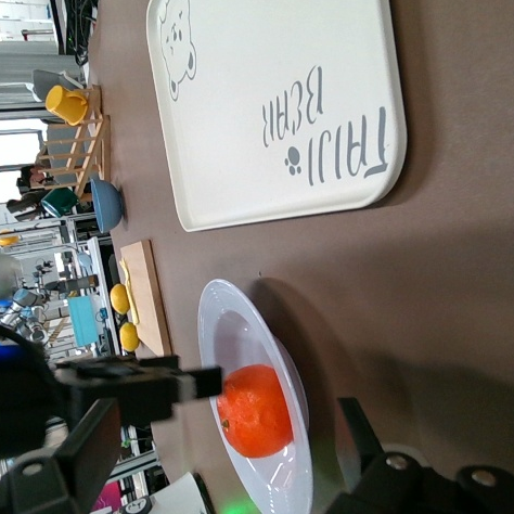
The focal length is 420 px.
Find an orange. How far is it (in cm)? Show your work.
Position in the image: (251, 405)
Edges: (240, 369), (265, 455)
Apparent size = √((265 - 240)² + (455 - 369)²) = 90 px
True size ≈ 6.9 cm
Distance from the camera = focal length × true size / apparent size = 420 × 6.9 / 90 = 32.2 cm
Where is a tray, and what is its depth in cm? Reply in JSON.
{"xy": [280, 95], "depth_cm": 28.6}
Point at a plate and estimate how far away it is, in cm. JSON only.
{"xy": [236, 339], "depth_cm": 41.4}
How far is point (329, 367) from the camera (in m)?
0.300
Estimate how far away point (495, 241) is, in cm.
16.8
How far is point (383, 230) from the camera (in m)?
0.225
